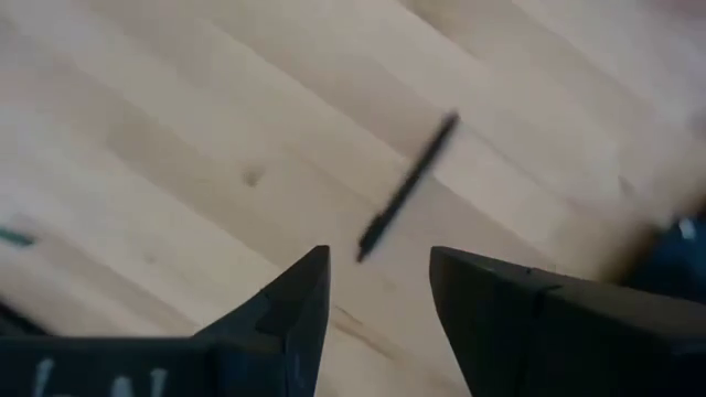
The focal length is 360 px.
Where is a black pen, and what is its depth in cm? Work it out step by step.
Pixel: (408, 188)
Edges: (357, 257), (456, 113)
Span in pixels = √((456 - 357)² + (257 - 113)²) = 175 px
Real span ≈ 14.5 cm
Distance = focal length · real span / span in pixels = 360 · 14.5 / 175 = 29.8 cm
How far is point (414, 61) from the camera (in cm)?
28.1
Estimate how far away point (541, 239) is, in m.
0.295
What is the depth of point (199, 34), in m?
0.295
